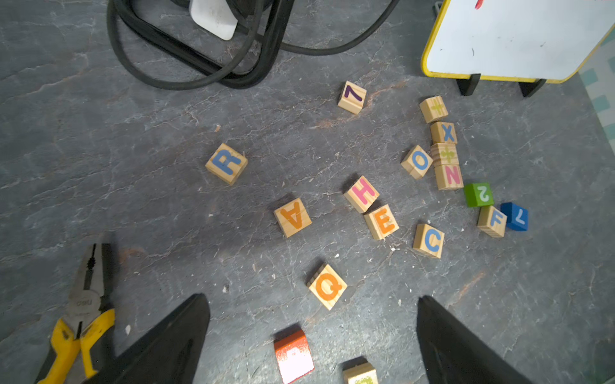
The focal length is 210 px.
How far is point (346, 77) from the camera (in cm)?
29.8
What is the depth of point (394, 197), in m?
0.274
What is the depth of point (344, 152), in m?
0.270
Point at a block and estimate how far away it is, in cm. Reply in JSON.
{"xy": [227, 163], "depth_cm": 21.8}
